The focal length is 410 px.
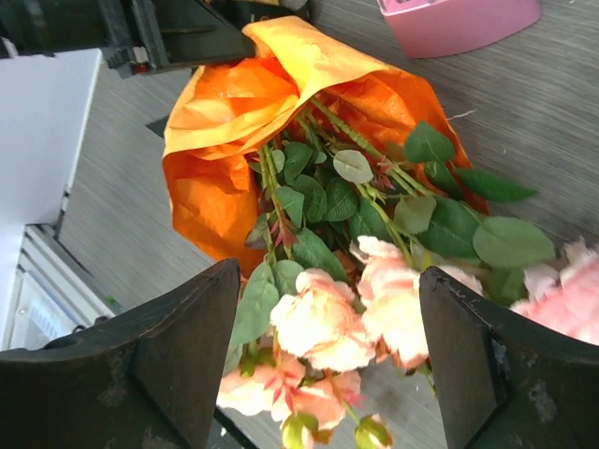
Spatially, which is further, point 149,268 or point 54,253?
point 54,253

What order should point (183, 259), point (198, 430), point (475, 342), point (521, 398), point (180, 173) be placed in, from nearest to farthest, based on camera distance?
point (521, 398), point (475, 342), point (198, 430), point (180, 173), point (183, 259)

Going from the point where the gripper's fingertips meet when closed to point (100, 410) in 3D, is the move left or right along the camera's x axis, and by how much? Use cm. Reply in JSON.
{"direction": "left", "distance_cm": 4.1}

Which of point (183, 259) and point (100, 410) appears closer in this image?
point (100, 410)

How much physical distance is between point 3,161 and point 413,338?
1.971ft

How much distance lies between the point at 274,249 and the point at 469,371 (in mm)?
227

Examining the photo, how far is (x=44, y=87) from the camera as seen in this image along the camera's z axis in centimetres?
56.2

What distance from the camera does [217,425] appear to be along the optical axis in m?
0.451

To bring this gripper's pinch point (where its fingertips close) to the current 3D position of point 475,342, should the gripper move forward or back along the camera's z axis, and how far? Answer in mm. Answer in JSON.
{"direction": "back", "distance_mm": 64}

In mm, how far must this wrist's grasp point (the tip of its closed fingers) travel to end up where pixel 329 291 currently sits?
133

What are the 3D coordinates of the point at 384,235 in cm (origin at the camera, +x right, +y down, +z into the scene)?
(5.7, 0.7, 26.5)

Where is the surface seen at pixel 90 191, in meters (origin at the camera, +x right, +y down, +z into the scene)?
(-0.273, -0.043, 0.555)

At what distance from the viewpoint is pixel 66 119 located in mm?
604

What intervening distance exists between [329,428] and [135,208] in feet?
1.126

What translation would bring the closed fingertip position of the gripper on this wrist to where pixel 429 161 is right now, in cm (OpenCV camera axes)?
(7.1, -5.7, 9.8)

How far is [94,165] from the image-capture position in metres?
0.546

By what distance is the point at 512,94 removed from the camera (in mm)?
265

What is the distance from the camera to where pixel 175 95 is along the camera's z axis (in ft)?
1.476

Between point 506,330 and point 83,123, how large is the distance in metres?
0.609

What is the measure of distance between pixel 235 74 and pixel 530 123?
0.701 ft

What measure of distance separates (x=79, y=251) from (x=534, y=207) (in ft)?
1.848

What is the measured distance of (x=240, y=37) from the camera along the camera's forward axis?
1.003 ft

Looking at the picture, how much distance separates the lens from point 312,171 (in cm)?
31.5

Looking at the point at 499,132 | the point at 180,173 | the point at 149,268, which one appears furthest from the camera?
the point at 149,268

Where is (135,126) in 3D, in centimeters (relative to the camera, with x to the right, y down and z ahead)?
(-19.2, -11.5, 49.3)

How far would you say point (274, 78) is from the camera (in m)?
0.299
